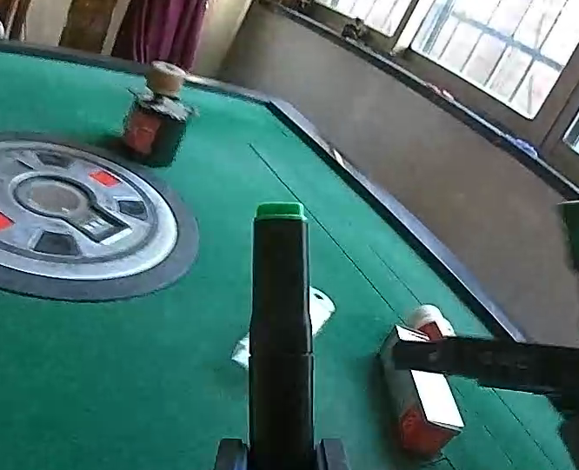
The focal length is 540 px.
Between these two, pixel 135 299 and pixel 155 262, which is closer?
pixel 135 299

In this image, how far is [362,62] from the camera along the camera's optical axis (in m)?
1.703

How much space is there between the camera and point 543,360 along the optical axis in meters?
0.223

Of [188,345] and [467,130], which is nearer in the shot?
[188,345]

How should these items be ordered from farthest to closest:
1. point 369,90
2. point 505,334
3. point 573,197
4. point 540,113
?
point 369,90, point 540,113, point 573,197, point 505,334

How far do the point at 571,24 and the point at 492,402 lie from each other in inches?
55.00

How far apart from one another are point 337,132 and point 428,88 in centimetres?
37.2

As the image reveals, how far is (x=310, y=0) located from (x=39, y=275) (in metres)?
2.108

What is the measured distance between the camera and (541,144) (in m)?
1.319

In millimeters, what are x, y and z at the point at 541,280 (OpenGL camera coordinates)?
(605, -93, -1186)

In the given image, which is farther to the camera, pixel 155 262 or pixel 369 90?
pixel 369 90

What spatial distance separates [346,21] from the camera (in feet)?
6.257

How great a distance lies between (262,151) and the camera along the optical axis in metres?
0.660

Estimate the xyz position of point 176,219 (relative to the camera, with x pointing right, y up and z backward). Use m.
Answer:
(-0.089, 0.014, -0.421)

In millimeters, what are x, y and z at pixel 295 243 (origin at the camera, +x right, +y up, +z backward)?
(1, -2, -125)

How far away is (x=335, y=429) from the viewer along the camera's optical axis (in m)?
0.292

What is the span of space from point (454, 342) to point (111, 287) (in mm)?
203

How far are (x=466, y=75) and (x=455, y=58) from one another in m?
0.079

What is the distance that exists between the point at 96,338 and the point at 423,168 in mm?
1325

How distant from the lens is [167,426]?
243 mm

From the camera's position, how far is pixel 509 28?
1529 millimetres

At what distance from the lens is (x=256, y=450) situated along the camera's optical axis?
0.108 meters

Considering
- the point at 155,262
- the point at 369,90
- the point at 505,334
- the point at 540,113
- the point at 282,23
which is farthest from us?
the point at 282,23
